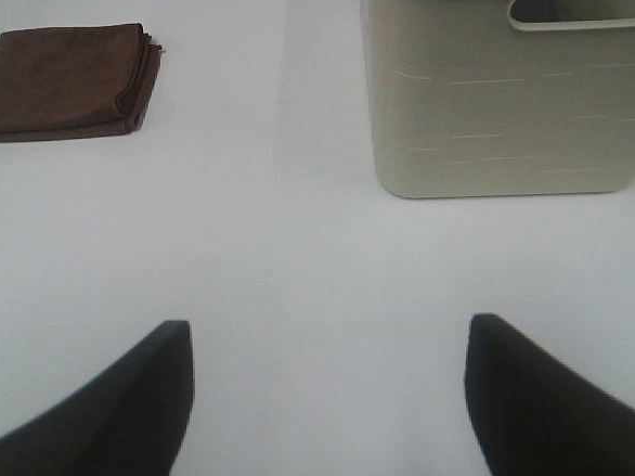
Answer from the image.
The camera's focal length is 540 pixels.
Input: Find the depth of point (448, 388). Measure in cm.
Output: 35.5 cm
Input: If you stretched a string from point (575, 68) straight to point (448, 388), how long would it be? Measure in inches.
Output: 8.6 in
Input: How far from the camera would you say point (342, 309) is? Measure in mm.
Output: 393 mm
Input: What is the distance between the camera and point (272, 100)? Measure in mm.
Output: 536 mm
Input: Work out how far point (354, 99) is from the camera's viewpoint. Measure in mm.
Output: 531 mm
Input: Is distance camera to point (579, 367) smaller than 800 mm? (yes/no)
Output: Yes
